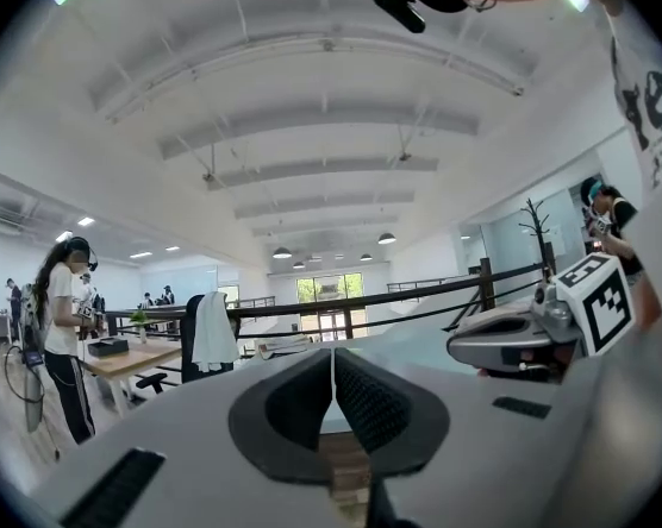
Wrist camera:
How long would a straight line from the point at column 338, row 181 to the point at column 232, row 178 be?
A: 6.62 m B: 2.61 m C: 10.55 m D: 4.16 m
B
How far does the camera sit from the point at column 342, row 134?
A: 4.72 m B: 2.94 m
B
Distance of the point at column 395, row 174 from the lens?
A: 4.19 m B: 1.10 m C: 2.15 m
A
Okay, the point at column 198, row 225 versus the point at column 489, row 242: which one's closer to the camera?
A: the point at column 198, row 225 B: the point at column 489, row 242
A
